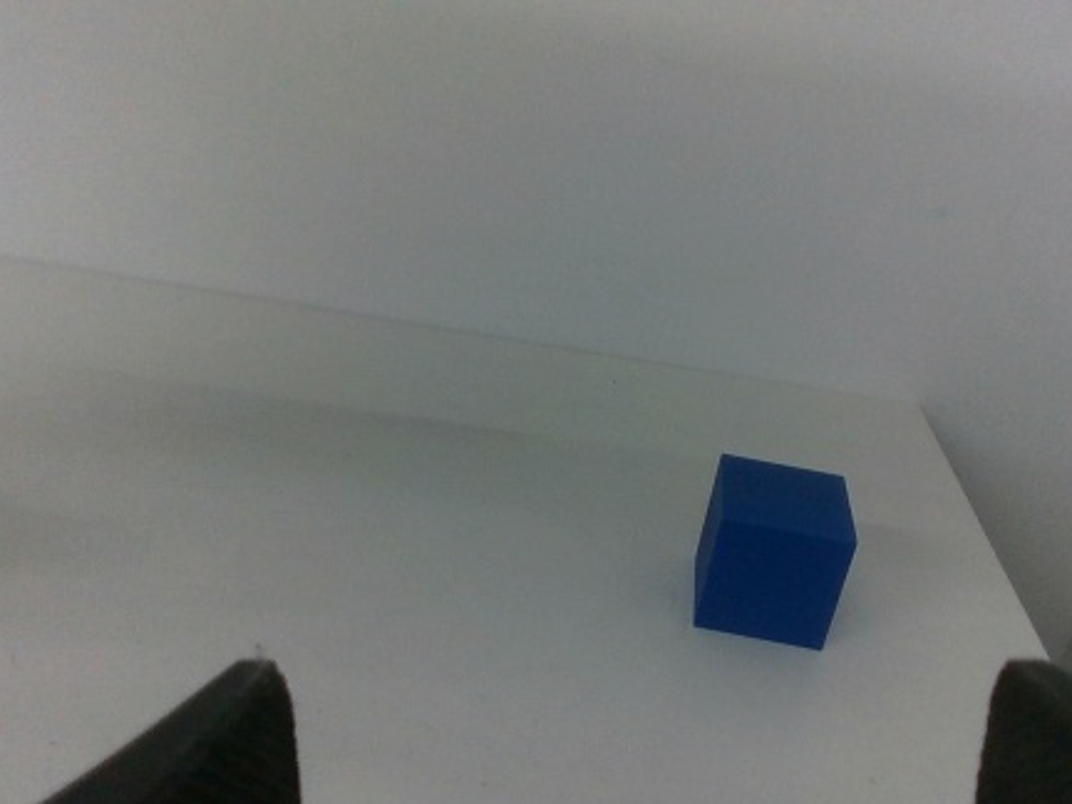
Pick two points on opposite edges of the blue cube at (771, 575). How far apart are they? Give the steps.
True span ≈ 6.7 cm
Opposite edges: (759, 639), (793, 466)
Span in the image = √((793 − 759)² + (639 − 466)²) = 176 px
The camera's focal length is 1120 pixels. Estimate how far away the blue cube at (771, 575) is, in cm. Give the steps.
Distance from the camera = focal length × true span / span in the image = 1120 × 6.7 / 176 = 42.6 cm
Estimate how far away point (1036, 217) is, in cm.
60.6
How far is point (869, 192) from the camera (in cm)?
60.3
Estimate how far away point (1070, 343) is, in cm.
63.9
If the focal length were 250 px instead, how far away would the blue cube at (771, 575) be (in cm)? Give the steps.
Distance from the camera = focal length × true span / span in the image = 250 × 6.7 / 176 = 9.5 cm
